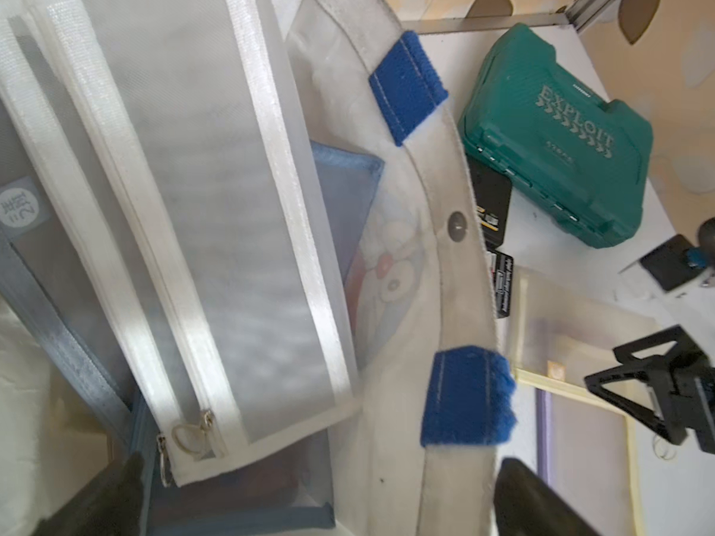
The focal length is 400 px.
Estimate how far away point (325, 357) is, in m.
0.208
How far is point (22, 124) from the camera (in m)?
0.148
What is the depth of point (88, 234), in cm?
16.7
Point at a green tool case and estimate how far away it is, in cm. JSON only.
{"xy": [571, 145], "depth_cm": 47.2}
